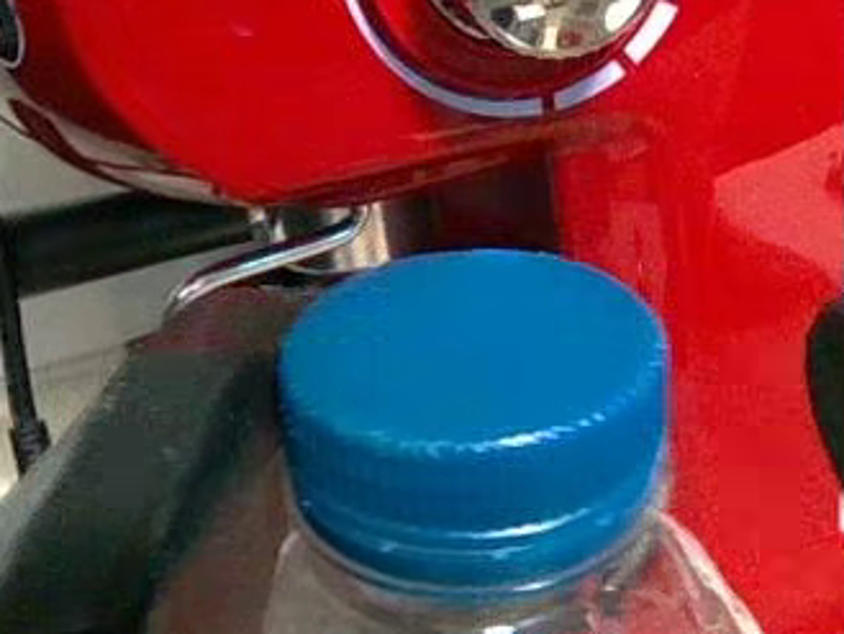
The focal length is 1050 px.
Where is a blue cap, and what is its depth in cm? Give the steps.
Position in the image: (475, 394)
Endpoints: (286, 419), (663, 419)
Apparent size = 663 - 286 = 377 px
Real size ≈ 3.1 cm
Distance = focal length * real size / apparent size = 1050 * 3.1 / 377 = 8.6 cm
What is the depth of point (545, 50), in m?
0.180
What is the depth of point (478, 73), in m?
0.192
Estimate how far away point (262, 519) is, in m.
0.084
